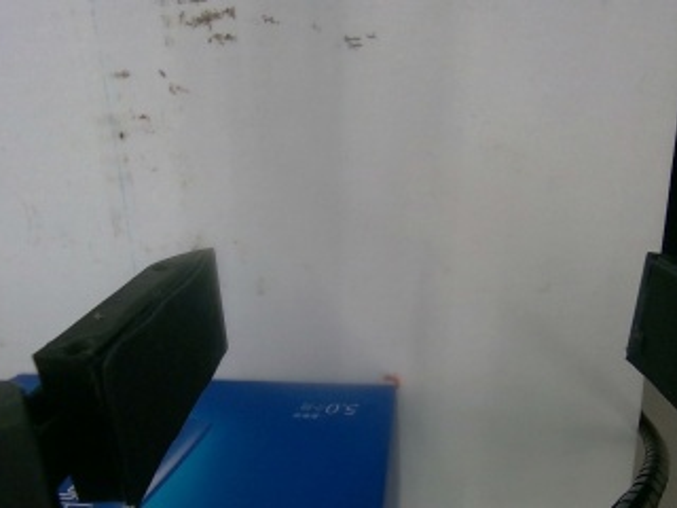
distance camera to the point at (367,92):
0.236 meters
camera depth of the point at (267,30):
0.238 meters
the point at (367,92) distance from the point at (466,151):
0.060 meters
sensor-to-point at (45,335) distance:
0.304 meters
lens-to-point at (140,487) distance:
0.072 meters
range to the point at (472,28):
0.221 meters
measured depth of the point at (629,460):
0.258 meters
